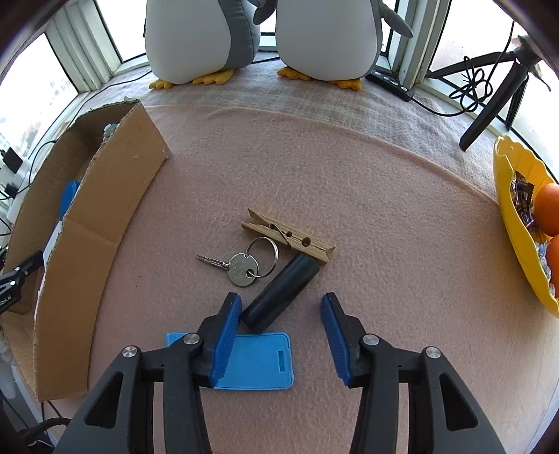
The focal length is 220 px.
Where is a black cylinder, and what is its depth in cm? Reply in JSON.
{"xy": [280, 292], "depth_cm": 11.5}
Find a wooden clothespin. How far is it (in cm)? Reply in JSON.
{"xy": [288, 239], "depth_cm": 12.7}
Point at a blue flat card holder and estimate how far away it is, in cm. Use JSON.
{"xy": [252, 363], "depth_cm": 11.1}
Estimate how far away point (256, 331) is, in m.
0.114
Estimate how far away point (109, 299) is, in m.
0.129
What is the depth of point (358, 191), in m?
0.149
